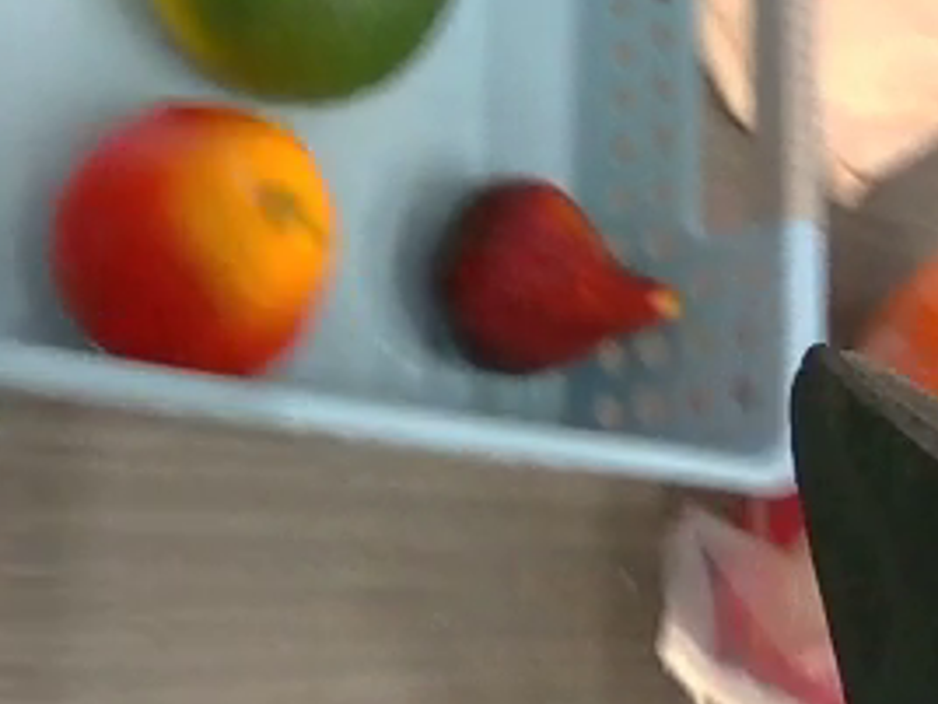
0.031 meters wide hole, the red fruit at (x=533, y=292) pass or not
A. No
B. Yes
A.
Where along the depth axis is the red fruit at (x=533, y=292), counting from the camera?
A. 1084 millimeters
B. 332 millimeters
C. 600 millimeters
B.
